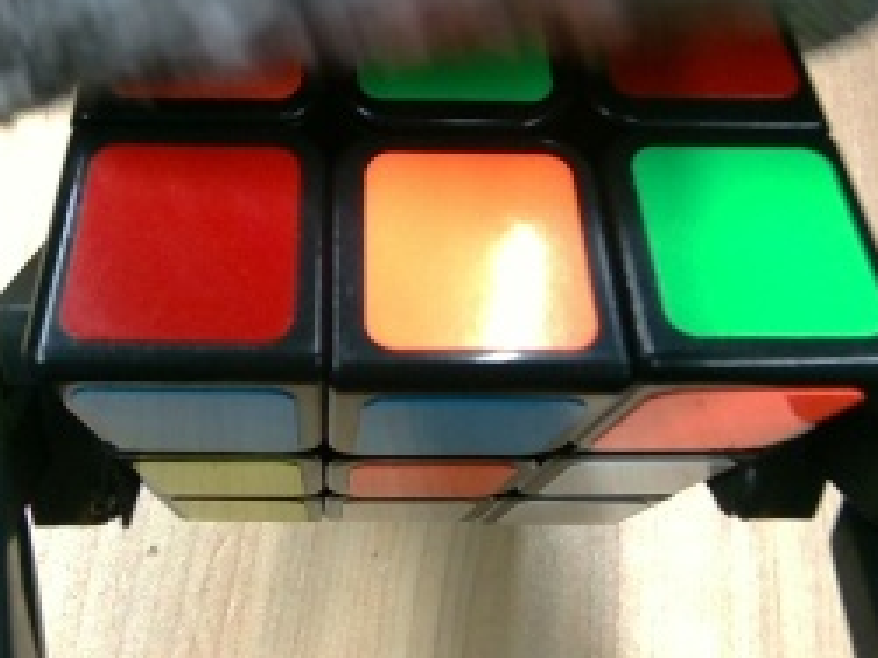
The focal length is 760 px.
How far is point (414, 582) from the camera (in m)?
0.139
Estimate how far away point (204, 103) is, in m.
0.071
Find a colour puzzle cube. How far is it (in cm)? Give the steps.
Location: (470, 285)
Edges: (34, 335), (872, 247)
Apparent span = √((872 - 34)² + (335 - 247)²) = 843 px
Actual span ≈ 7.2 cm
Distance from the camera = focal length × actual span / apparent span = 760 × 7.2 / 843 = 6.5 cm
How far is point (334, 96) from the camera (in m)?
0.072
